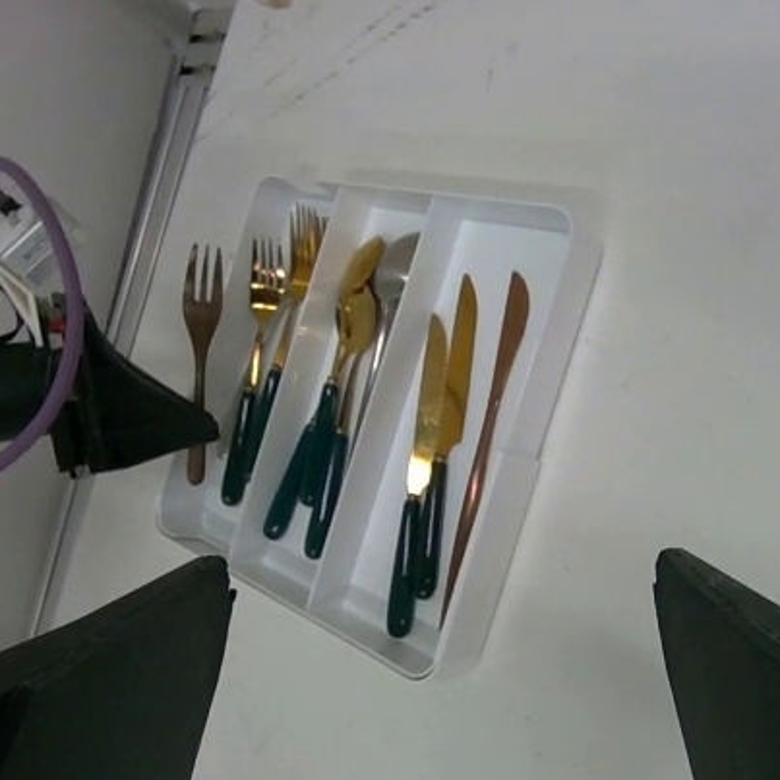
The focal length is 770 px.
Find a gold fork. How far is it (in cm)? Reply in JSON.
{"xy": [268, 279], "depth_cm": 54.8}
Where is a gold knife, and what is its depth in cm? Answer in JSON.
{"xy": [432, 391], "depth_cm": 46.6}
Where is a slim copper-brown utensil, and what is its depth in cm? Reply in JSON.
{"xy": [517, 291], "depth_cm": 44.4}
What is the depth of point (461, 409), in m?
0.46
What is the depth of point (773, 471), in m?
0.36
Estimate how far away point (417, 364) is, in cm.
48.0
